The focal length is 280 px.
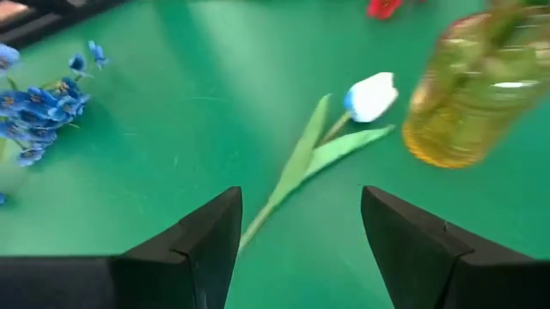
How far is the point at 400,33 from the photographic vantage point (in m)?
0.289

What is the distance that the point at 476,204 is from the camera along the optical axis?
20.3cm

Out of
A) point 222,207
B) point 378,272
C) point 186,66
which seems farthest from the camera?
point 186,66

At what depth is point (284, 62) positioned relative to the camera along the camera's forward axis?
30.6cm

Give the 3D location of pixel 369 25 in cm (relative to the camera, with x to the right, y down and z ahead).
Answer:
(10.6, -14.1, 30.5)

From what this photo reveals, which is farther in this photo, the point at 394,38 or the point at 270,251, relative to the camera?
the point at 394,38

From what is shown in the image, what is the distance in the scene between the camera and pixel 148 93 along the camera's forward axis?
0.327 meters

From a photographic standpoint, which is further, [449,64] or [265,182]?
[265,182]

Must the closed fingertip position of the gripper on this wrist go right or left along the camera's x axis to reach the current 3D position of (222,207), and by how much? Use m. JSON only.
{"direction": "left", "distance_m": 0.026}

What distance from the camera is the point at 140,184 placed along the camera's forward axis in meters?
0.270

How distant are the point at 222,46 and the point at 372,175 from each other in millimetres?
234

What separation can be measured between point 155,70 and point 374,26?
0.261 m

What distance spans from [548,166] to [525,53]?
0.122 meters

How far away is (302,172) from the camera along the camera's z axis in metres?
0.237

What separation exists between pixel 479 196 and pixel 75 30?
1.802 feet

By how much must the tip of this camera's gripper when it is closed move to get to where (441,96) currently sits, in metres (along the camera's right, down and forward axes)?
(0.091, -0.053, 0.059)

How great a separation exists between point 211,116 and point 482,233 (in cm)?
25.2

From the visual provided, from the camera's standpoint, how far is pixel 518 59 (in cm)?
13.6

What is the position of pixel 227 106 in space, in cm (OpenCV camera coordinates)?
(-4.9, -4.9, 29.4)

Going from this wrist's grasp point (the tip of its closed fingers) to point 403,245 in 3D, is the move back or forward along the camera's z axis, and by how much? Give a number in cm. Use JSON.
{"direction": "back", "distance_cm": 3.1}

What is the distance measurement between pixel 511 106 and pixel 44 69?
1.714 ft

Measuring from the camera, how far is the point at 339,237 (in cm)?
21.1

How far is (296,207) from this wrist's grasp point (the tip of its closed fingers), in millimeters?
123

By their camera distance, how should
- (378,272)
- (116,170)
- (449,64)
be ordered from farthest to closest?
(116,170) → (378,272) → (449,64)

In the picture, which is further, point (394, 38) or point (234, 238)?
point (394, 38)

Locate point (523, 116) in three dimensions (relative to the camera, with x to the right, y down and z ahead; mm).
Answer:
(204, -30, 225)

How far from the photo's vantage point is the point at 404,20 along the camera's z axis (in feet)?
0.972
